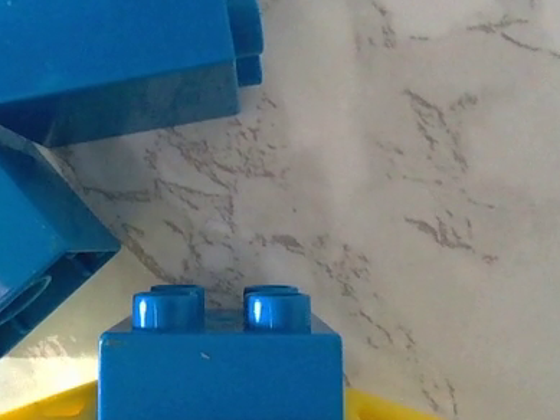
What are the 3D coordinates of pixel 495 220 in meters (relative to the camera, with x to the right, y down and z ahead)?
(0.039, 0.002, 0.108)

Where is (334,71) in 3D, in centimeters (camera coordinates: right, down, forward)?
(1.0, -2.6, 10.9)

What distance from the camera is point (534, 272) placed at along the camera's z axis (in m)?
0.108

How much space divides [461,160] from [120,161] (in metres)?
0.064

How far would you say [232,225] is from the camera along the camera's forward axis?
0.347 feet

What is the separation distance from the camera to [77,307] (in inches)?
4.06

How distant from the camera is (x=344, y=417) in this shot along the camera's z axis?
0.259 ft

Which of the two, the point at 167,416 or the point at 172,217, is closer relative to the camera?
the point at 167,416

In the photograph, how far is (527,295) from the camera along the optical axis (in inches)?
4.22

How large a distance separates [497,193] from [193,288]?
0.059 m

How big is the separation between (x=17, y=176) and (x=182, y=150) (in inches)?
1.38

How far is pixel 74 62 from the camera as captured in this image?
75 millimetres

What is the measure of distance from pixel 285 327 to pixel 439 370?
0.134 ft

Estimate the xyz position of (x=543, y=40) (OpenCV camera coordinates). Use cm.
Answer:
(4.9, -3.2, 11.1)

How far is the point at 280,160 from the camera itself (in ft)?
0.351

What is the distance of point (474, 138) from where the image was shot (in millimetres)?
109

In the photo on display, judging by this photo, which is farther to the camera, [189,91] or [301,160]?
[301,160]

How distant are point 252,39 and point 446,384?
0.069m

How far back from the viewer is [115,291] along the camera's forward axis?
0.104 m

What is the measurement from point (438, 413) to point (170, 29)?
0.263 feet

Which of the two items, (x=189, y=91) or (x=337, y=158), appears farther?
(x=337, y=158)
